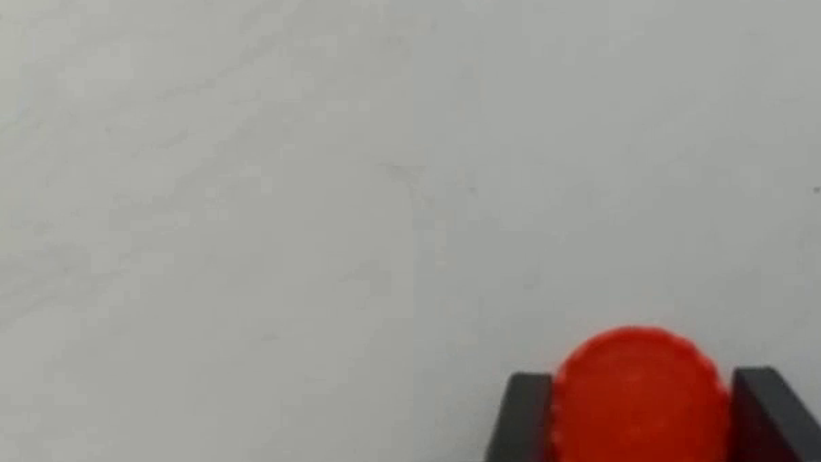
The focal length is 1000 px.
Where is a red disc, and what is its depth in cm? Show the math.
Location: (640, 400)
Edge pixels: (553, 416), (726, 424)
Size in the image = sqrt((726 - 553)^2 + (424 - 416)^2) = 173 px
Real size ≈ 2.9 cm
Distance = focal length * real size / size in the image = 1000 * 2.9 / 173 = 16.8 cm
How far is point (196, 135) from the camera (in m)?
0.173
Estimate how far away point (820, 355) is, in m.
0.177
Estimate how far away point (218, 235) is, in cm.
17.2
